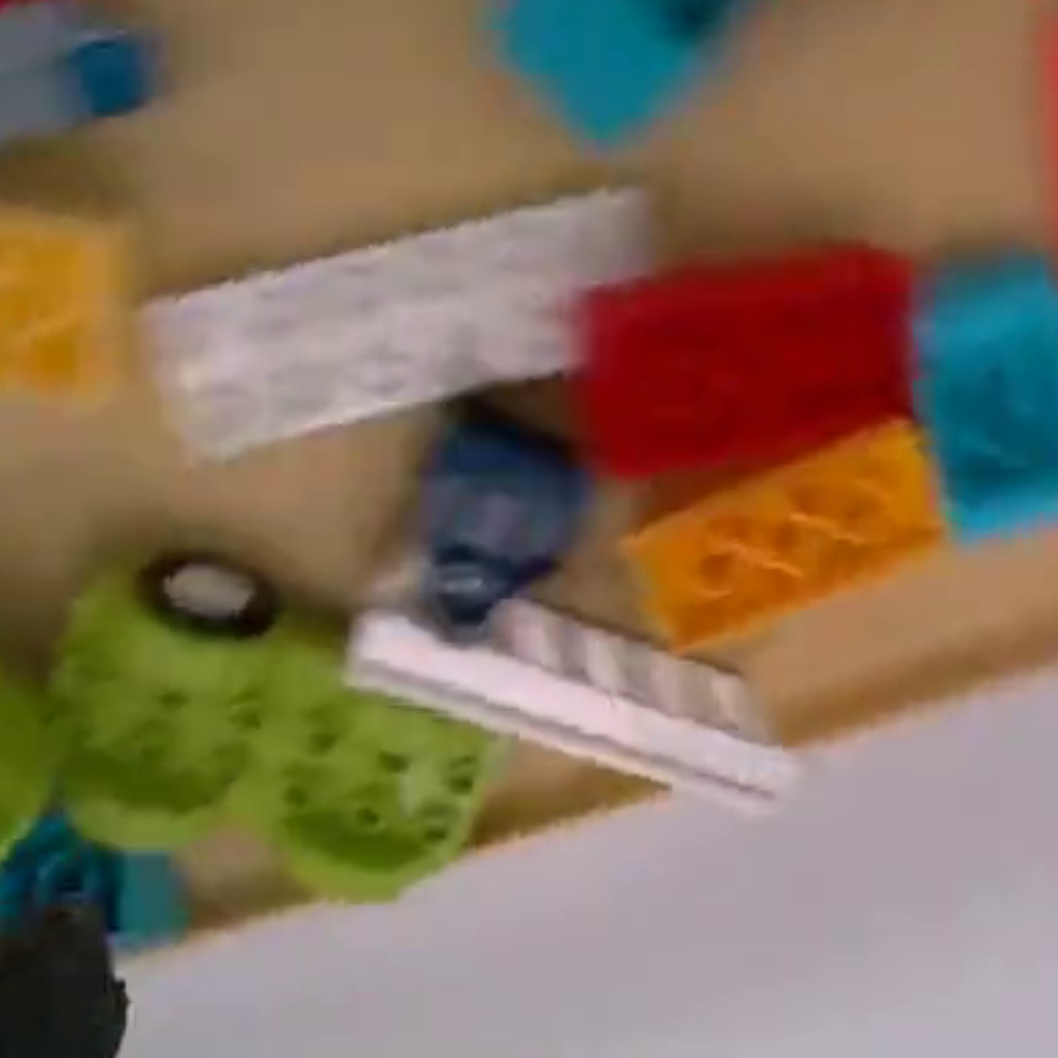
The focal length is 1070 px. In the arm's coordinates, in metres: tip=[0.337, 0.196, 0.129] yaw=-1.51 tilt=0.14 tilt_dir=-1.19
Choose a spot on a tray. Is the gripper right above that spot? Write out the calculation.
Tray: pixel (343, 110)
Spot straight below the gripper: (547, 492)
Gap right in the image: about -0.034 m
Gap up in the image: about 0.069 m
Image right, in the arm's axes = (cos(yaw), sin(yaw)) = (cos(-1.51), sin(-1.51)) = (0.061, -0.998)
Image up, in the arm's axes = (-sin(yaw), cos(yaw)) = (0.998, 0.061)
Move = gap right * image right + gap up * image up = -0.034 * (0.061, -0.998) + 0.069 * (0.998, 0.061) = (0.067, 0.038) m
New position = tip + move = (0.337, 0.196) + (0.067, 0.038) = (0.404, 0.234) m
Length of the move = sqrt(0.067^2 + 0.038^2) = 0.077 m
Lined up (within 0.02 m)? 0.077 >= 0.02, so no
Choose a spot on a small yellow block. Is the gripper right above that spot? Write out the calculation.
Small yellow block: pixel (821, 526)
Spot straight below the gripper: (547, 492)
Gap right in the image: about 0.058 m
Gap up in the image: about -0.015 m
Image right, in the arm's axes = (cos(yaw), sin(yaw)) = (cos(-1.51), sin(-1.51)) = (0.061, -0.998)
Image up, in the arm's axes = (-sin(yaw), cos(yaw)) = (0.998, 0.061)
Move = gap right * image right + gap up * image up = 0.058 * (0.061, -0.998) + (-0.015) * (0.998, 0.061) = (-0.011, -0.059) m
New position = tip + move = (0.337, 0.196) + (-0.011, -0.059) = (0.326, 0.137) m
Length of the move = sqrt((-0.011)^2 + (-0.059)^2) = 0.060 m
Lined up (within 0.02 m)? 0.060 >= 0.02, so no
